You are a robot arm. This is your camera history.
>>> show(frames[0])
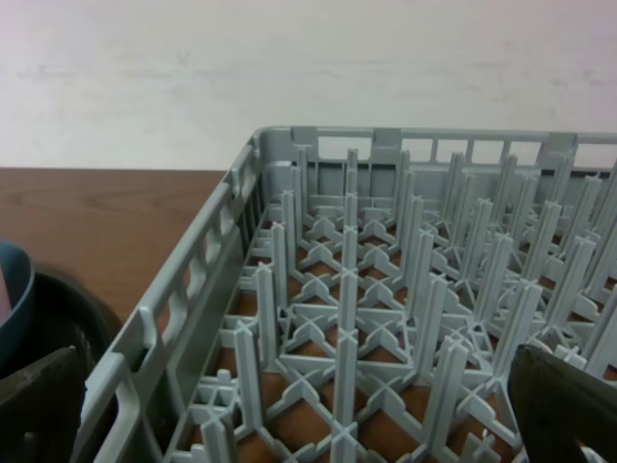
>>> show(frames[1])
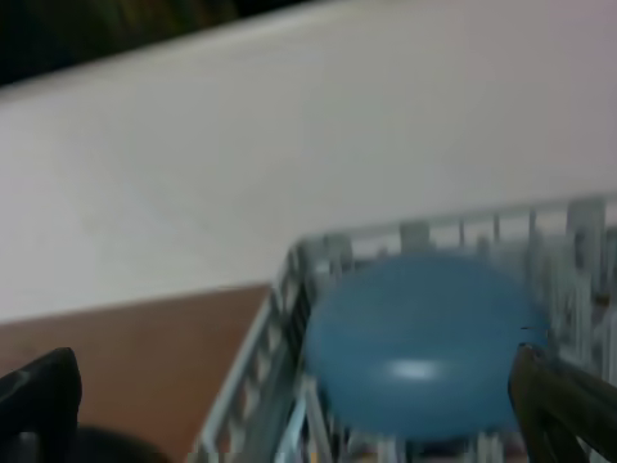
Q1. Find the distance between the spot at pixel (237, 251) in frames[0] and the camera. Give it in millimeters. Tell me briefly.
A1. 355 mm or so.

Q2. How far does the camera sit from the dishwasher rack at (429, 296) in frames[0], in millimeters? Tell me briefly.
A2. 276 mm, roughly.

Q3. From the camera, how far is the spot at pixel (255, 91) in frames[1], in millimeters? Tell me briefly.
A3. Somewhere near 566 mm.

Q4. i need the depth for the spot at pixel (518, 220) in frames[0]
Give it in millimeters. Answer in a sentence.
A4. I'd say 427 mm.

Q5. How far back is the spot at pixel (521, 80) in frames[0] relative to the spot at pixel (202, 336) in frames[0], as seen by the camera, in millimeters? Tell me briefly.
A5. About 244 mm further away.

